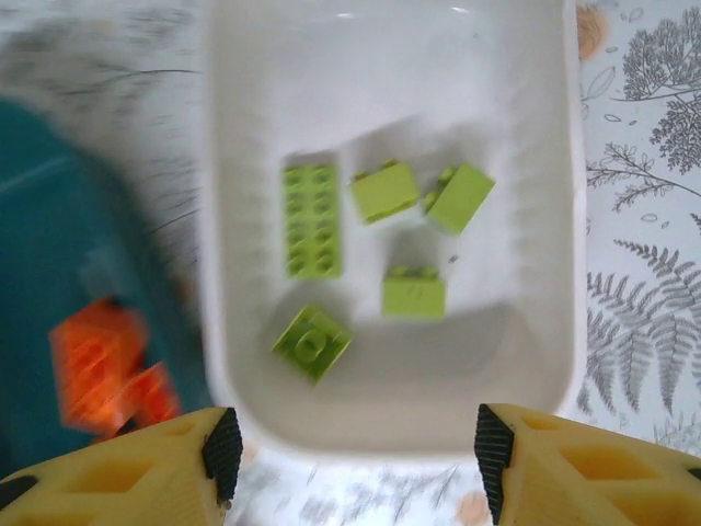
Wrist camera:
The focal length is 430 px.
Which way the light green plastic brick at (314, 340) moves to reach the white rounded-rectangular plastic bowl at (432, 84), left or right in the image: right.
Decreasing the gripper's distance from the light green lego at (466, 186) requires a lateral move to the right.
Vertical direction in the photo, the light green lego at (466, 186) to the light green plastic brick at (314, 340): down.
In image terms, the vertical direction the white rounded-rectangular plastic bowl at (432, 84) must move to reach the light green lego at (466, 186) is down.
